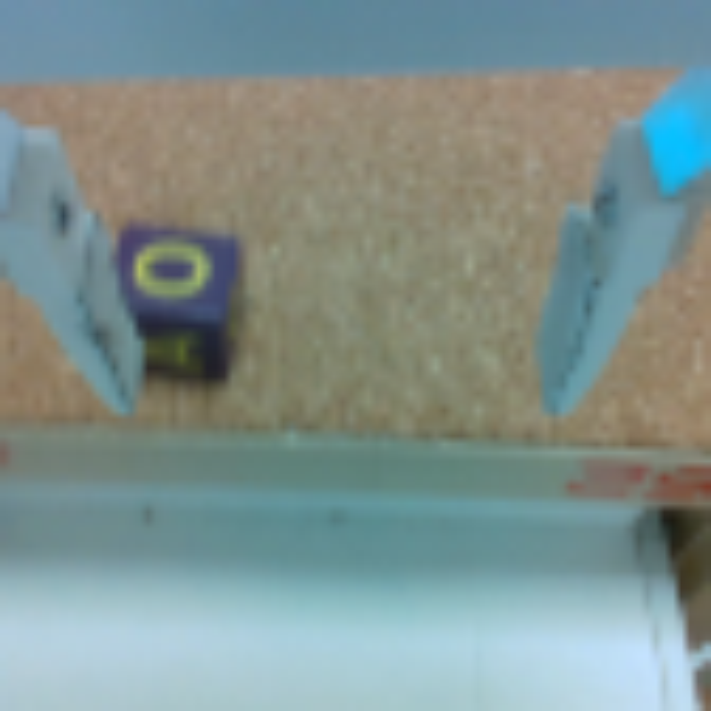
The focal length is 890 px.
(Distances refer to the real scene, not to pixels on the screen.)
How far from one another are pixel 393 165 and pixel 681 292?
0.118m

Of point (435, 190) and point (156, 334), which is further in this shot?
point (435, 190)

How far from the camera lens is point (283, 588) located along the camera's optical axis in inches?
14.20

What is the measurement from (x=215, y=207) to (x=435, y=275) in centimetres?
8.5

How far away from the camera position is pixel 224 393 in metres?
0.285

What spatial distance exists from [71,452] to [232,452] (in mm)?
51

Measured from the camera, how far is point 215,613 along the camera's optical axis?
0.353m

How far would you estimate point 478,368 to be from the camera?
29.9 cm

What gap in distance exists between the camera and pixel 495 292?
1.042 feet

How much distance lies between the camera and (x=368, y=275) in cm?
31.8

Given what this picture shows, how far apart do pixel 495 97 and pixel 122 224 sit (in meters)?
0.164

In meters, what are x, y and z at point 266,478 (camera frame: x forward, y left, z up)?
(0.302, 0.033, -0.041)

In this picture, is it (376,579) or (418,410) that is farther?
(376,579)

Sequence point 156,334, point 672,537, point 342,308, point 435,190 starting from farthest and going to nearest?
point 672,537 > point 435,190 > point 342,308 > point 156,334

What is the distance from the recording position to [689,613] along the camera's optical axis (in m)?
0.419

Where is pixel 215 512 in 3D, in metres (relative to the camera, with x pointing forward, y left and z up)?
(0.374, 0.062, -0.065)

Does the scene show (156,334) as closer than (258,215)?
Yes

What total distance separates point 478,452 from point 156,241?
4.78 inches

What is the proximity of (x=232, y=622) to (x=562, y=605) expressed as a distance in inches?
5.31

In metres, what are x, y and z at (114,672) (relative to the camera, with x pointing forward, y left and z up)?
(0.338, 0.094, -0.119)

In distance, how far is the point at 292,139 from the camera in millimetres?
351

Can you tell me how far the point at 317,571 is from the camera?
36.6cm

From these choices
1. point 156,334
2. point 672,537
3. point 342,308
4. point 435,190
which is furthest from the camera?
point 672,537
